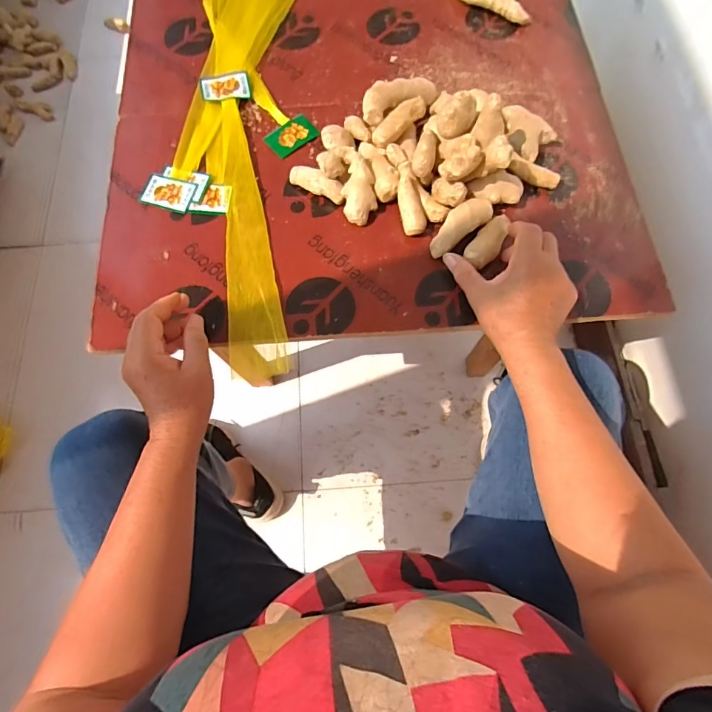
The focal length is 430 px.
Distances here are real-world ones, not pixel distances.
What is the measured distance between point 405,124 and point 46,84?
4.329 ft

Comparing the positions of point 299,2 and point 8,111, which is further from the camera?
point 8,111

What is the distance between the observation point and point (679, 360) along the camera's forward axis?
2.252 ft

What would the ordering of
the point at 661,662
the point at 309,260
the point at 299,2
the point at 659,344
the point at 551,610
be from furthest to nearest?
the point at 659,344, the point at 299,2, the point at 309,260, the point at 551,610, the point at 661,662

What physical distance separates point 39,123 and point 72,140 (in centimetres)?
12.2

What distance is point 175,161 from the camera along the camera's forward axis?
20.26 inches

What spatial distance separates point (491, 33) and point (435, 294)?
41.3 cm

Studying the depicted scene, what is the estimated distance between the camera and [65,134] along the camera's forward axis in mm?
1182

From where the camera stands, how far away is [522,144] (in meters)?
0.492

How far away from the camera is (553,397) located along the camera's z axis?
1.201 feet

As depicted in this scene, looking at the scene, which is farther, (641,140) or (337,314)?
(641,140)

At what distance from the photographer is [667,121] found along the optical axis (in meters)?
0.674

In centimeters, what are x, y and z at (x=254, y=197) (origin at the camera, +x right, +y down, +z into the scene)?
(-11.7, -18.1, 49.7)

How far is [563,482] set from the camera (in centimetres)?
34.9

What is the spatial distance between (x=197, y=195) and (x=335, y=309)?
0.714ft

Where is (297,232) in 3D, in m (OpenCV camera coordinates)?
(-0.066, -0.138, 0.483)

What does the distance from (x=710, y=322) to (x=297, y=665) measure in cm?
70.5

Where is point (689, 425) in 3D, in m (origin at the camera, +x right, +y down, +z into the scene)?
(0.519, 0.109, 0.674)

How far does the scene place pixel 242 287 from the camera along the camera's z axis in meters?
0.453

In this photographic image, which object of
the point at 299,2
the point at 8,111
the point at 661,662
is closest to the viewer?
the point at 661,662

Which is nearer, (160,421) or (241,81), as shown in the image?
(160,421)

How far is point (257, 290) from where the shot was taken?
0.450 metres

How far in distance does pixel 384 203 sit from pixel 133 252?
28.4 cm
